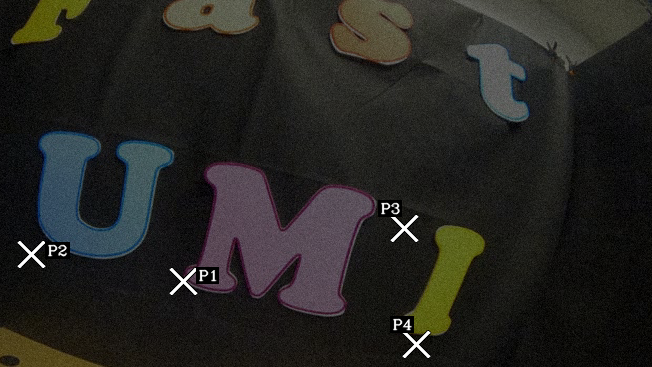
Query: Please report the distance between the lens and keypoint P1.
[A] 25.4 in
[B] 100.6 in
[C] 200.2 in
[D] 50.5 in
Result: [A] 25.4 in
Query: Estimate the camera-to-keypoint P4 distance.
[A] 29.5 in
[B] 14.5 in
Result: [A] 29.5 in
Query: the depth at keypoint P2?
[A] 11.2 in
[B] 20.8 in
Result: [B] 20.8 in
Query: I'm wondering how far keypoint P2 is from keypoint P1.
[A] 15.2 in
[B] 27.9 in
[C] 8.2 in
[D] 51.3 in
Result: [A] 15.2 in
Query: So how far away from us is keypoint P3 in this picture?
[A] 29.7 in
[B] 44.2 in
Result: [A] 29.7 in
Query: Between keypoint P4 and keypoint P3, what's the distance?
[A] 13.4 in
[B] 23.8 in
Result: [A] 13.4 in
